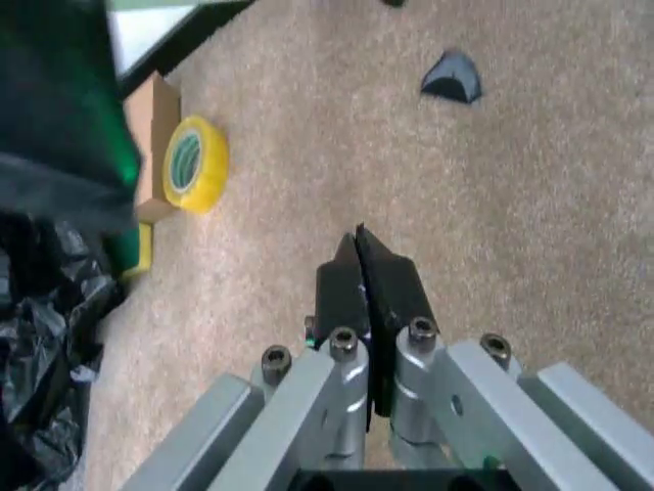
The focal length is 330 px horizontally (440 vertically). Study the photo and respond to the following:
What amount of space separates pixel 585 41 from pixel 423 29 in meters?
0.166

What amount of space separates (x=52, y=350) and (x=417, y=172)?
68.4 cm

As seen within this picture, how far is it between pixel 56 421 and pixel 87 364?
0.306ft

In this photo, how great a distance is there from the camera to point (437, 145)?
0.374 m

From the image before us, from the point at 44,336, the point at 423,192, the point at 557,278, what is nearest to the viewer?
the point at 557,278

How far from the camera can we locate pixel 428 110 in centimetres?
38.5

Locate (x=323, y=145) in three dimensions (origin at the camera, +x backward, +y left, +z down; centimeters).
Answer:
(-45.8, -0.3, -10.7)

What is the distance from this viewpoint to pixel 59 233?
58.2 centimetres

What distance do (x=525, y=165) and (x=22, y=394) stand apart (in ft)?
2.746

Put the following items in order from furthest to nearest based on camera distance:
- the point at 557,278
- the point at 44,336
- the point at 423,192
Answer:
the point at 44,336
the point at 423,192
the point at 557,278

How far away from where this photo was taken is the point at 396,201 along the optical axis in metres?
0.389

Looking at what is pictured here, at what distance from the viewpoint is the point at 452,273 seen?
342 mm

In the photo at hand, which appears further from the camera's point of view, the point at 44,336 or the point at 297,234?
the point at 44,336

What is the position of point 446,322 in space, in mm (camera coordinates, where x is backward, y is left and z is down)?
(-336, -127, 56)

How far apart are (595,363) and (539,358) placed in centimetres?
4.0

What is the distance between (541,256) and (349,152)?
0.234 m

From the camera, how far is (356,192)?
16.54 inches

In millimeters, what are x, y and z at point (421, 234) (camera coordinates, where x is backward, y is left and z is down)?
(-366, -111, -12)

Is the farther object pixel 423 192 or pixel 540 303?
pixel 423 192

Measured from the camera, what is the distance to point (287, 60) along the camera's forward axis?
516 mm

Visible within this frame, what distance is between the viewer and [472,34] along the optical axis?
1.216ft

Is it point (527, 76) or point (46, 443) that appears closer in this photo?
point (527, 76)

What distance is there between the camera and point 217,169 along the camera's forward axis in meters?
0.539
